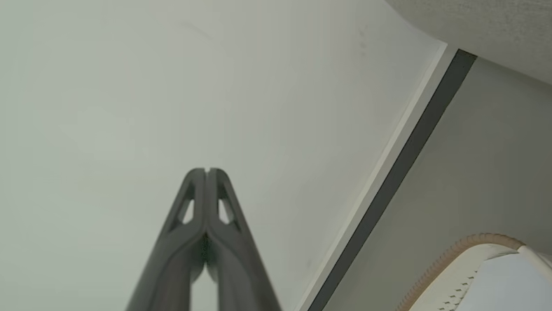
Prompt: The point at (505, 163) — depth? A rough figure will do.
Response: 57 centimeters

Prompt: I'd like the distance from the camera to the point at (471, 86). A rough figure will do.
Response: 65 centimeters

Prompt: depth from camera for the point at (235, 39)
A rough figure will do.
Response: 53 centimeters

Prompt: Out of the point at (150, 225) and the point at (479, 23), which is closer in?
Response: the point at (479, 23)

Prompt: What's the distance between the point at (505, 163) and the point at (235, 39)? A rough figure will do.
Response: 45 centimeters

Prompt: Which of the point at (269, 112) and the point at (401, 164) is the camera farther from?
Response: the point at (401, 164)

Prompt: Let me check the distance from the point at (150, 225) to the point at (479, 23). A rough figure will do.
Response: 61 centimeters

Prompt: I'd like to know the distance between the point at (471, 86) and the point at (269, 112). A rough figure will do.
Response: 35 centimeters

